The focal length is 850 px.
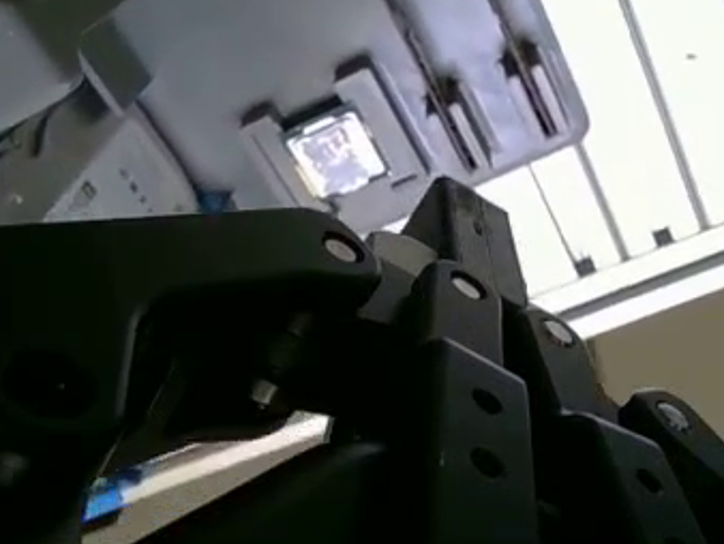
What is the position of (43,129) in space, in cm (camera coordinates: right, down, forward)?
(-11.2, -5.0, 30.6)

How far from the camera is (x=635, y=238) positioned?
0.396 m

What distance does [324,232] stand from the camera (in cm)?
11.4

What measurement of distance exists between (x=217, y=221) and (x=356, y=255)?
20 millimetres

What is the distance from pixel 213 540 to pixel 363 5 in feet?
0.984

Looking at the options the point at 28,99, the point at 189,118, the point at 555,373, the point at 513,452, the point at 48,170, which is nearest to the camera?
the point at 513,452

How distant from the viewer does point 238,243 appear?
103mm

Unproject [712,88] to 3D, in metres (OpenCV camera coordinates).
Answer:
(0.151, -0.079, 0.353)

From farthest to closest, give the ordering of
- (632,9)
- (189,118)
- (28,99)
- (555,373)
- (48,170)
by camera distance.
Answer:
(189,118)
(632,9)
(48,170)
(28,99)
(555,373)

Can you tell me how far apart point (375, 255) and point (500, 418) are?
1.65 inches

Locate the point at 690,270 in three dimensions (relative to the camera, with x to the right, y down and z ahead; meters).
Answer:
(0.161, 0.000, 0.404)

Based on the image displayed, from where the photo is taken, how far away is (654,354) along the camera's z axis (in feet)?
3.900

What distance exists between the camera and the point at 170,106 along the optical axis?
0.371 metres

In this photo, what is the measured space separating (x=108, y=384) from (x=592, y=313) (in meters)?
0.372

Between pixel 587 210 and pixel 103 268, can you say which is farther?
pixel 587 210

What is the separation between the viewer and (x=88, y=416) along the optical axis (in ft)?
0.238

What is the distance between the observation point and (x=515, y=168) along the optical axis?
373 millimetres

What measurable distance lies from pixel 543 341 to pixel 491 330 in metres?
0.011

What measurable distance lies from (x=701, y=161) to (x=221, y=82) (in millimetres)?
215

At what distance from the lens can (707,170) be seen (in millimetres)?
374

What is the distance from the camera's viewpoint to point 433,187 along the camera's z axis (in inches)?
6.25

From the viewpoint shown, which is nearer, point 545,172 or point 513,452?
point 513,452
